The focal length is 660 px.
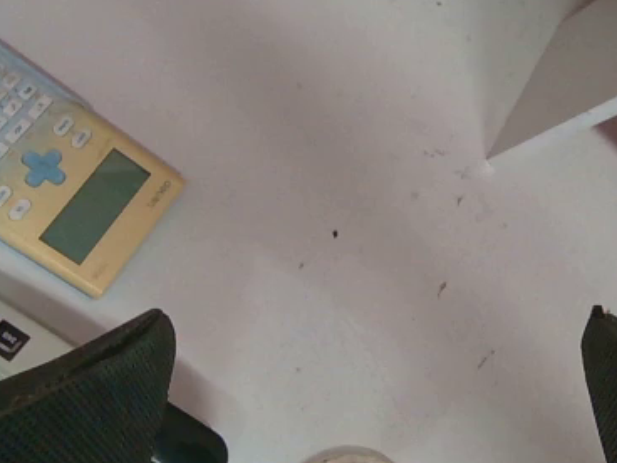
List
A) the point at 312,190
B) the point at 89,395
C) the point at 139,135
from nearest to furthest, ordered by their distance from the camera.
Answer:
the point at 89,395 < the point at 139,135 < the point at 312,190

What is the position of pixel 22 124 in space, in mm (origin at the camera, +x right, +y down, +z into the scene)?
(-139, -52, 340)

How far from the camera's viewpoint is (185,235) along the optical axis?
0.373 m

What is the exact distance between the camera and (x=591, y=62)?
1.327 ft

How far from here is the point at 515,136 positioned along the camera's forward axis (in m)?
0.437

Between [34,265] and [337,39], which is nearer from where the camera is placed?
[34,265]

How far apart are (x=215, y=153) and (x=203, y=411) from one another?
144 millimetres

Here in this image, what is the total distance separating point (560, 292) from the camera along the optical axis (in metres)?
0.458

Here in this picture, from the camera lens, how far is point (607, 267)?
0.479 metres

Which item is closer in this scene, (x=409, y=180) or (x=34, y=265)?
(x=34, y=265)

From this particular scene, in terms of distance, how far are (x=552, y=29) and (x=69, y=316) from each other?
40.7 cm

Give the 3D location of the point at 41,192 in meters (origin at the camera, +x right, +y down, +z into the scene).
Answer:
(-0.129, -0.019, 0.338)

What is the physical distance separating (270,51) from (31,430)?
35.0cm

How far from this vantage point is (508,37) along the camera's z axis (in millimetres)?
488

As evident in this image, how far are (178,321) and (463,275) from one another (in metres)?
0.187

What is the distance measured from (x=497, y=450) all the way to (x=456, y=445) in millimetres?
31

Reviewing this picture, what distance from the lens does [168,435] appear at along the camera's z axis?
0.963 feet

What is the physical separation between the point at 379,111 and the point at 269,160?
0.283 ft

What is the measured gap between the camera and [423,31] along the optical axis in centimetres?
46.1

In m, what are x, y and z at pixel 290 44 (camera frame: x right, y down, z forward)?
(-0.010, -0.117, 0.420)

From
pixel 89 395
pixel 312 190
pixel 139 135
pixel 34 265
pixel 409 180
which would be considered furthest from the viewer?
pixel 409 180

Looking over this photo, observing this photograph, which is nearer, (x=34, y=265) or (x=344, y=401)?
(x=34, y=265)

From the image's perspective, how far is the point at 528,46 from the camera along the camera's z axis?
19.44 inches
